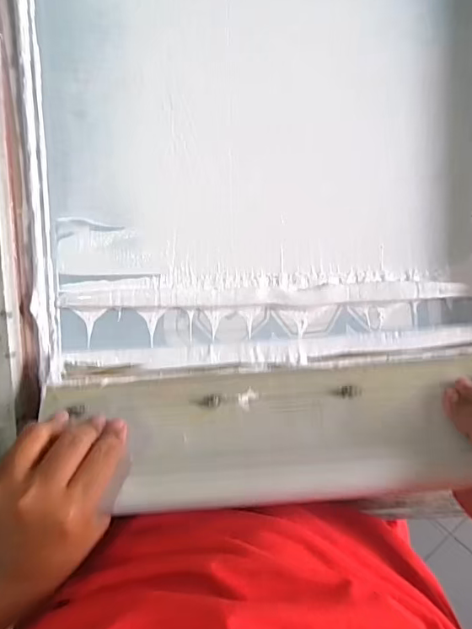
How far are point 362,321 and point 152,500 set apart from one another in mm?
211

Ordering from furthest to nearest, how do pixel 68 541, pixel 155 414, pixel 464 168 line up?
pixel 464 168, pixel 155 414, pixel 68 541

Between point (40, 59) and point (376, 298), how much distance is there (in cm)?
31.4

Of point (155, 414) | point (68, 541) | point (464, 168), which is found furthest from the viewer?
point (464, 168)

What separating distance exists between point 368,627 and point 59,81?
16.38 inches

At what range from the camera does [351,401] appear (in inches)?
14.54

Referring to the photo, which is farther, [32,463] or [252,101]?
[252,101]

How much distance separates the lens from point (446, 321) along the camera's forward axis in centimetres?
41.5

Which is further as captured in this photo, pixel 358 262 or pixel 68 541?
pixel 358 262

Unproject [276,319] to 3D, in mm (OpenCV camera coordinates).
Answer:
(33, 4, 416)

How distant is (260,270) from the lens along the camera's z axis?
410 mm

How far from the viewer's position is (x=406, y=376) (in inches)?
14.93

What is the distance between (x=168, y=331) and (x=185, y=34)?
22.9 cm

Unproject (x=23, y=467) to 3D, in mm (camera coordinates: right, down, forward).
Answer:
(-128, 92, 306)

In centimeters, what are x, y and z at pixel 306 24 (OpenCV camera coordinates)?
(5.4, -22.3, 39.6)

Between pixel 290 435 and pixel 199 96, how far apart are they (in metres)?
0.27

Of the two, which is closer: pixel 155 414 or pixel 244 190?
pixel 155 414

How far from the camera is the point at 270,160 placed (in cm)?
40.7

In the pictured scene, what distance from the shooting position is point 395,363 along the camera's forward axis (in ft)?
1.28

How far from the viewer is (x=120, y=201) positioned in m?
0.40

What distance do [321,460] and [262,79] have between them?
291mm

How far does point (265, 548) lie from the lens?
32.4cm

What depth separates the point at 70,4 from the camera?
381 millimetres
